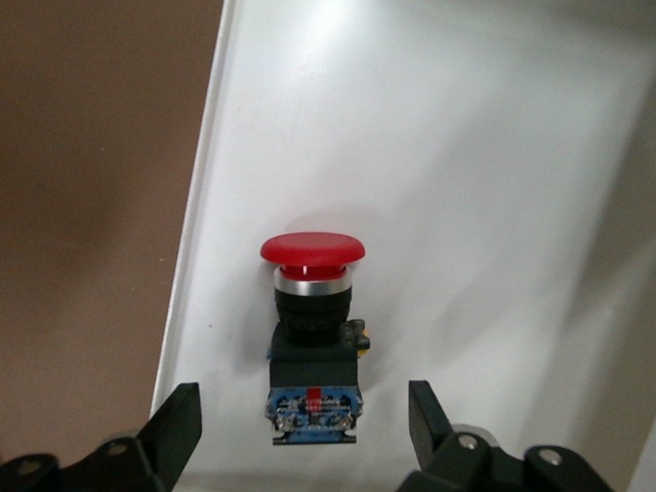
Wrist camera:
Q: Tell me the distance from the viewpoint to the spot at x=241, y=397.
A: 185 mm
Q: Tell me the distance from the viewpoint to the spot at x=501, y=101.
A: 166 mm
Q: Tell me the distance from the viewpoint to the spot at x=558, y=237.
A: 179 mm
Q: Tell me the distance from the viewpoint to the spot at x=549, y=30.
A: 162 mm
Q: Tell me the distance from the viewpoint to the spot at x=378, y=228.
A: 175 mm
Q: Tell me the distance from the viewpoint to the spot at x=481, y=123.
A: 168 mm
